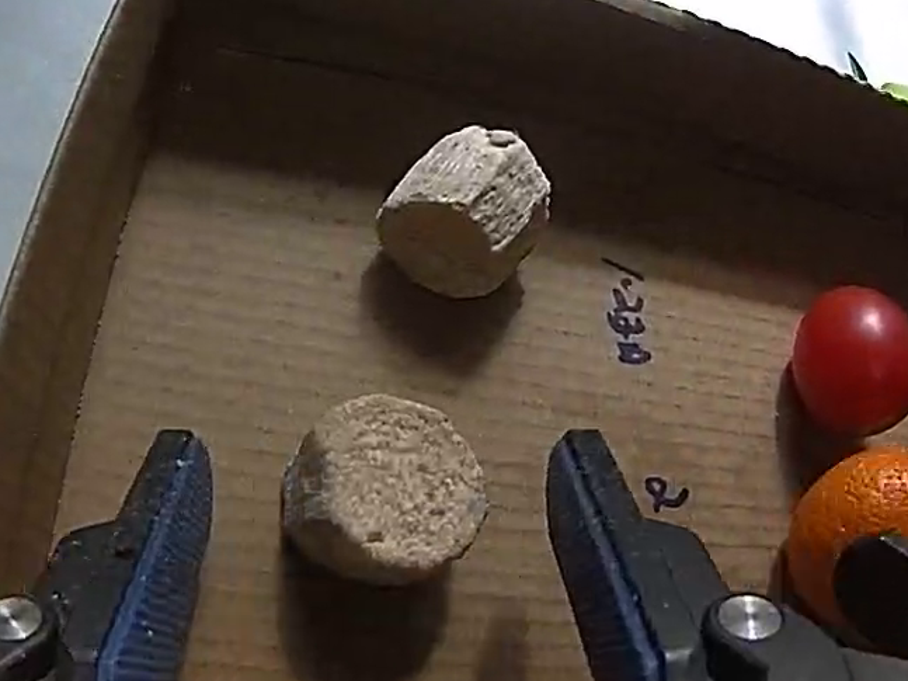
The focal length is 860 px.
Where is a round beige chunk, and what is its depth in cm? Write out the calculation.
Position in the image: (381, 492)
Opposite edges: (292, 460), (481, 523)
Apparent span = sqrt((481 - 292)**2 + (523 - 460)**2) = 199 px
Real span ~ 2.8 cm
Distance = focal length * real span / apparent span = 860 * 2.8 / 199 = 12.1 cm
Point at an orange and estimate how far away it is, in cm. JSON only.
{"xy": [879, 492], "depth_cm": 12.8}
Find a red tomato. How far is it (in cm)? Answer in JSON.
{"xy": [856, 353], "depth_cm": 15.2}
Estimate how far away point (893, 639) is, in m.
0.111
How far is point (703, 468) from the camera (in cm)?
15.4
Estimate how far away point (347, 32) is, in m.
0.173
